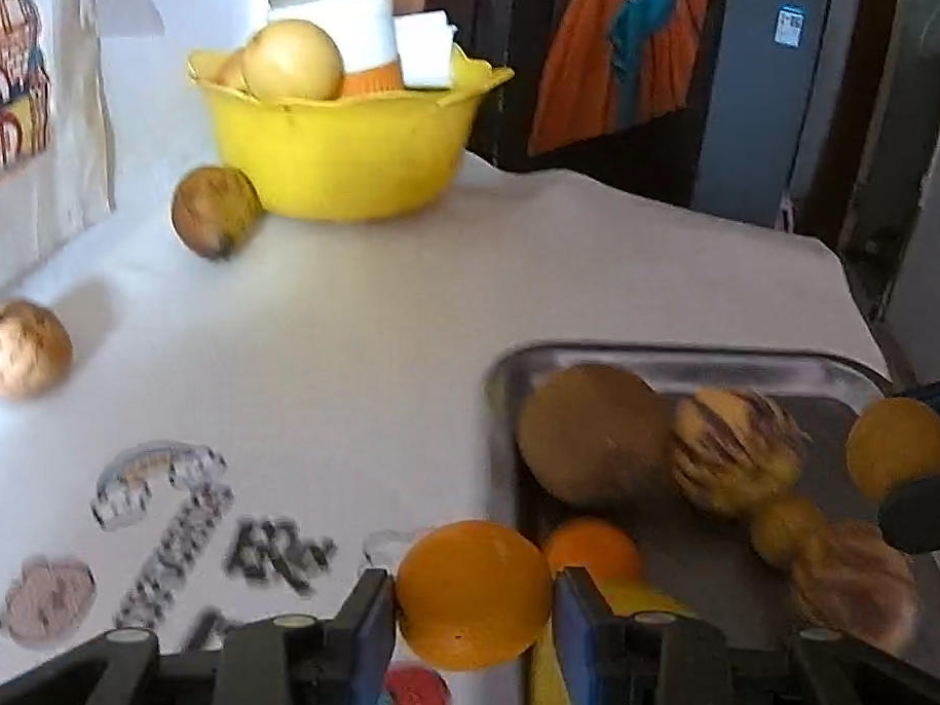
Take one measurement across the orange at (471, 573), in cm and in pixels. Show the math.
True size ≈ 3.1 cm
Endpoints: (465, 521), (484, 667)
Size in pixels = √((484 − 465)² + (667 − 521)²) = 147 px
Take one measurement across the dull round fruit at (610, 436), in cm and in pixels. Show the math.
True size ≈ 5.6 cm
Endpoints: (517, 436), (668, 436)
Size in pixels = 668 − 517 = 151 px
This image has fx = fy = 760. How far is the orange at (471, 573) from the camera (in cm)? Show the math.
Depth = focal length × true size / size in pixels = 760 × 3.1 / 147 = 16.0 cm
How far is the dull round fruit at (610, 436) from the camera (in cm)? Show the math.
Depth = focal length × true size / size in pixels = 760 × 5.6 / 151 = 28.2 cm
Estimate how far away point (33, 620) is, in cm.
21.7
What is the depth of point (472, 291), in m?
0.43
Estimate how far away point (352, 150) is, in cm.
42.5
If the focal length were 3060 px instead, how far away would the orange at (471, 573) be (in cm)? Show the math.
Depth = focal length × true size / size in pixels = 3060 × 3.1 / 147 = 64.5 cm
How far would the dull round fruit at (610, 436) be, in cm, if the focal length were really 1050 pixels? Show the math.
Depth = focal length × true size / size in pixels = 1050 × 5.6 / 151 = 38.9 cm
